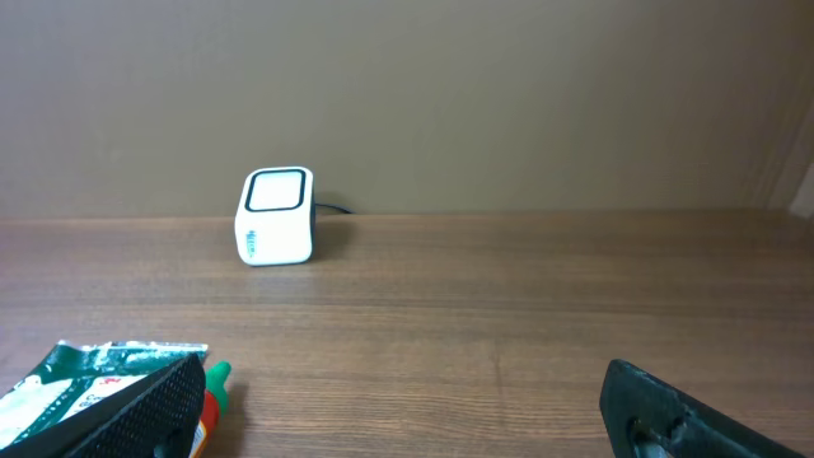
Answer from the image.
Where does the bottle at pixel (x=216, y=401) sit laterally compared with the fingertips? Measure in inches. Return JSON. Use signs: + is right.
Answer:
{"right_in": -5.3}
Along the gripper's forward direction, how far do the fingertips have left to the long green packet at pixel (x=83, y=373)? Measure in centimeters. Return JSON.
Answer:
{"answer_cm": 19.0}
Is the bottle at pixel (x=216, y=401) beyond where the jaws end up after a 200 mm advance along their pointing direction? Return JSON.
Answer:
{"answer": false}
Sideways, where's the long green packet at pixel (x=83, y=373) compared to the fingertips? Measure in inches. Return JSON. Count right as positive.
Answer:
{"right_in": -10.7}
